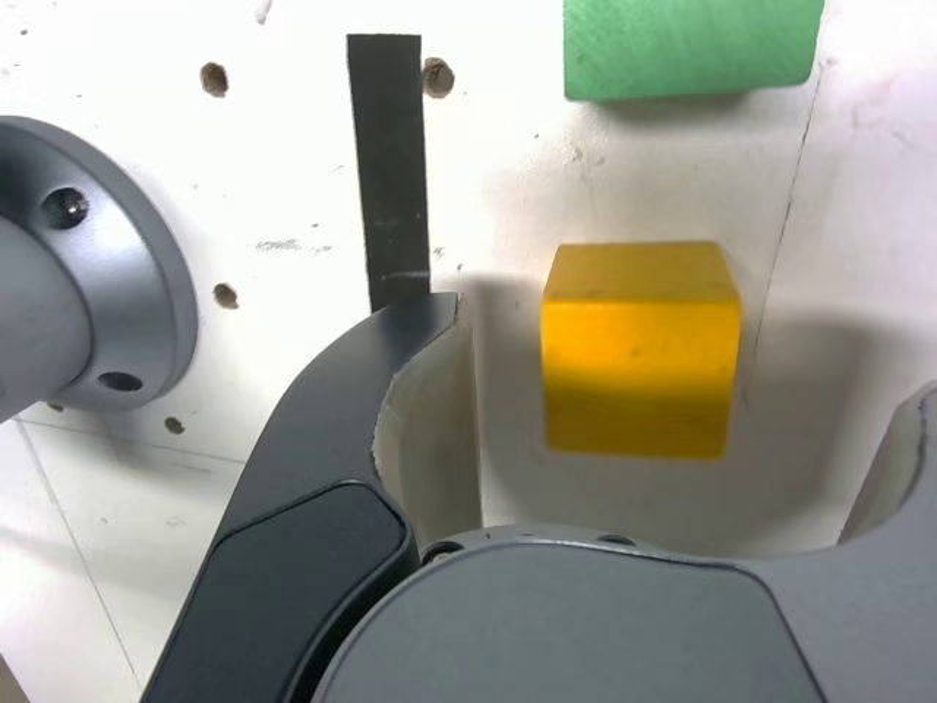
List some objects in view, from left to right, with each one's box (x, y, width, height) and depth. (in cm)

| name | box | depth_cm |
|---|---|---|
| black tape strip | [347, 35, 82, 277] | 14.6 |
| yellow block | [542, 242, 200, 216] | 12.1 |
| green block | [564, 0, 259, 101] | 9.6 |

